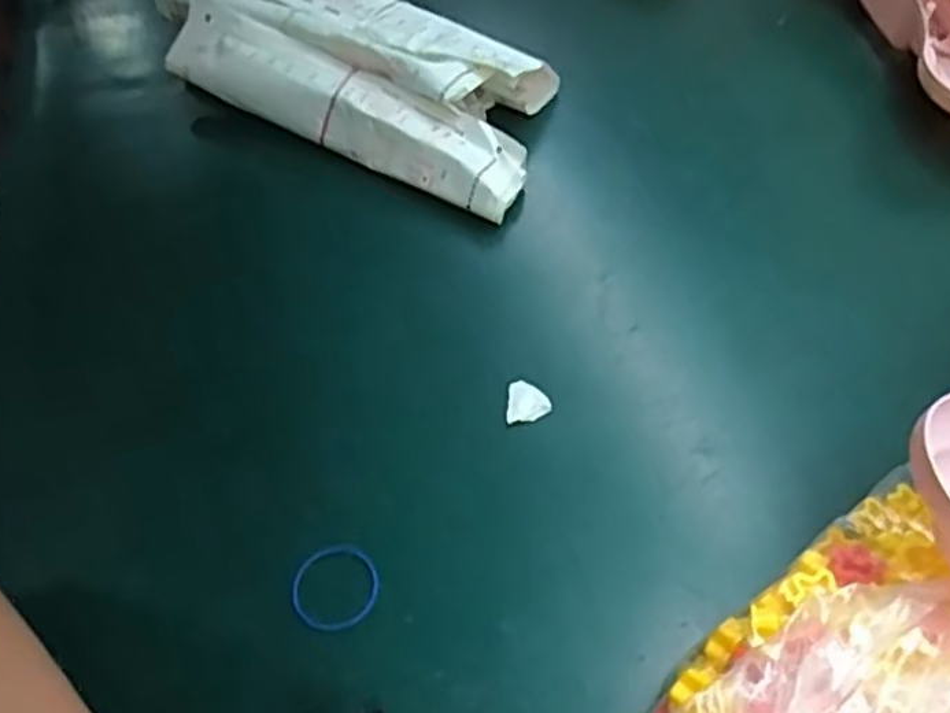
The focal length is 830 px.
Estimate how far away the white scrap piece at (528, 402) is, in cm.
50.2
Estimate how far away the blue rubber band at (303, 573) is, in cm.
44.0
